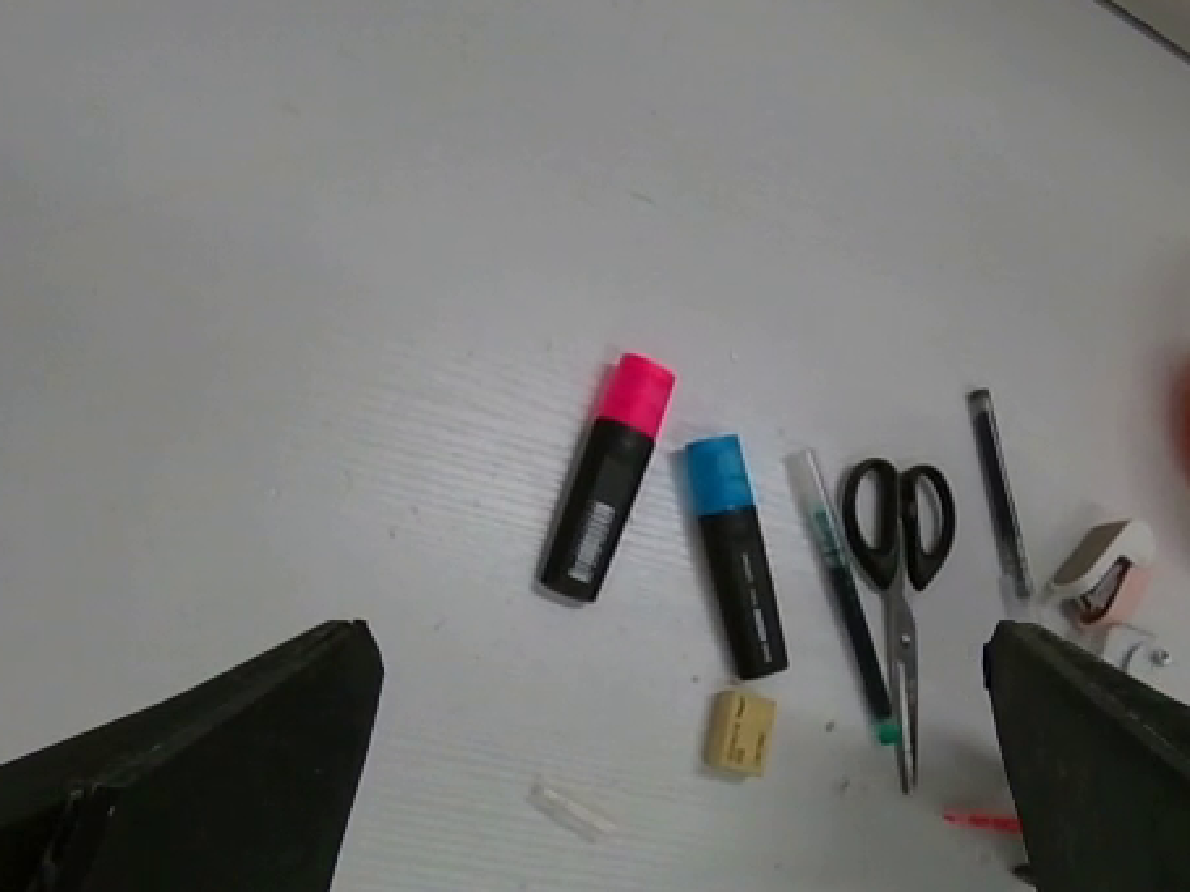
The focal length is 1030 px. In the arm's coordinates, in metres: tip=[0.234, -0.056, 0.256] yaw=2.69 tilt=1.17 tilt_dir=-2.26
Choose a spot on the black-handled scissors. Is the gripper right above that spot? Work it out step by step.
Black-handled scissors: at (898, 555)
Going straight down, the gripper lands at: (377, 713)
Error right in the picture: about 0.233 m
Error up in the picture: about 0.075 m
Picture right, in the arm's axes = (cos(yaw), sin(yaw)) = (cos(2.69), sin(2.69)) = (-0.900, 0.436)
Picture up, in the arm's axes = (-sin(yaw), cos(yaw)) = (-0.436, -0.900)
Move = error right * picture right + error up * picture up = 0.233 * (-0.900, 0.436) + 0.075 * (-0.436, -0.900) = (-0.242, 0.034) m
Target = tip + move = (0.234, -0.056) + (-0.242, 0.034) = (-0.008, -0.022) m
Distance to move = sqrt((-0.242)^2 + 0.034^2) = 0.244 m
Lined up (within 0.02 m)? 0.244 >= 0.02, so no
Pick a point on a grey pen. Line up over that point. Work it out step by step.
Grey pen: at (1013, 555)
Going straight down, the gripper lands at: (377, 713)
Error right in the picture: about 0.311 m
Error up in the picture: about 0.083 m
Picture right, in the arm's axes = (cos(yaw), sin(yaw)) = (cos(2.69), sin(2.69)) = (-0.900, 0.436)
Picture up, in the arm's axes = (-sin(yaw), cos(yaw)) = (-0.436, -0.900)
Move = error right * picture right + error up * picture up = 0.311 * (-0.900, 0.436) + 0.083 * (-0.436, -0.900) = (-0.316, 0.061) m
Target = tip + move = (0.234, -0.056) + (-0.316, 0.061) = (-0.082, 0.005) m
Distance to move = sqrt((-0.316)^2 + 0.061^2) = 0.322 m
Lined up before the move (within 0.02 m)? 0.322 >= 0.02, so no
